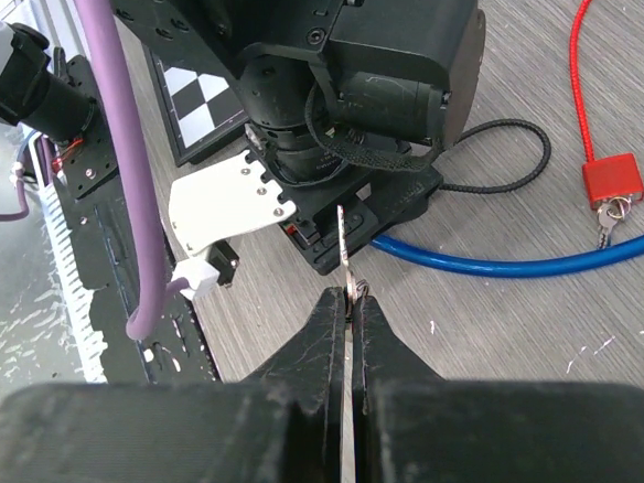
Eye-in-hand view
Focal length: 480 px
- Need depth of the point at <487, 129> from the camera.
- Approximately 37.4 cm
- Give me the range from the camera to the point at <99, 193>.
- Approximately 53.6 cm
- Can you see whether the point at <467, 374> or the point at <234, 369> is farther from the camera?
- The point at <234, 369>
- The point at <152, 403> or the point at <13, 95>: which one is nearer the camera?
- The point at <152, 403>
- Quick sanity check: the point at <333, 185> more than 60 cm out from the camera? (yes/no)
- No
